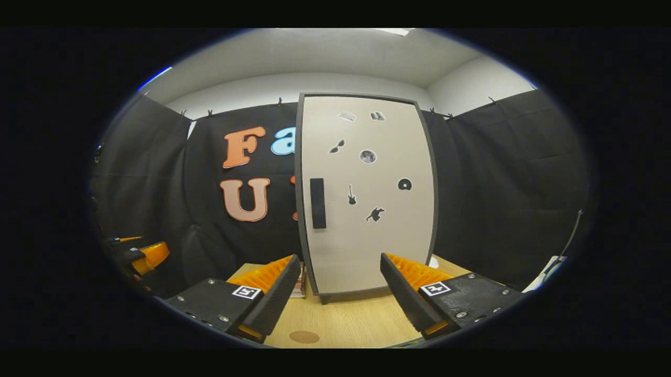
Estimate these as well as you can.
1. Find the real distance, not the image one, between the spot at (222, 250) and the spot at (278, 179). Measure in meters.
0.618
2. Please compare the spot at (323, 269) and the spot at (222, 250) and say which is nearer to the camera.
spot at (323, 269)
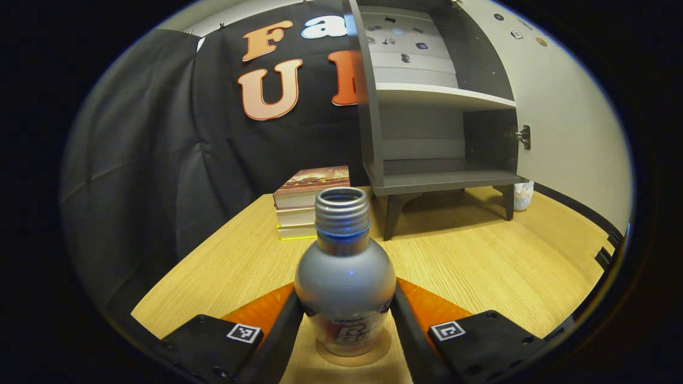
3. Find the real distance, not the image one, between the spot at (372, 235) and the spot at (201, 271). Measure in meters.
0.401
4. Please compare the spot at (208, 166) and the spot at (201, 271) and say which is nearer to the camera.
spot at (201, 271)
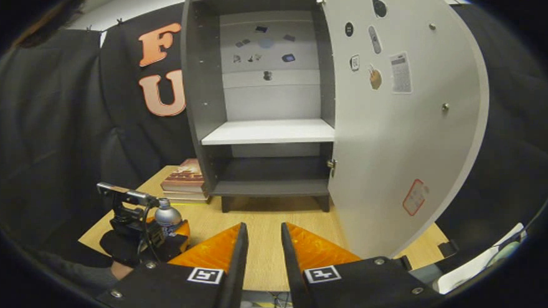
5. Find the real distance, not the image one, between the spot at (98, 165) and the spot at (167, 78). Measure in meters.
0.742
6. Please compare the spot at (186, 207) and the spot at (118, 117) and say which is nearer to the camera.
spot at (186, 207)
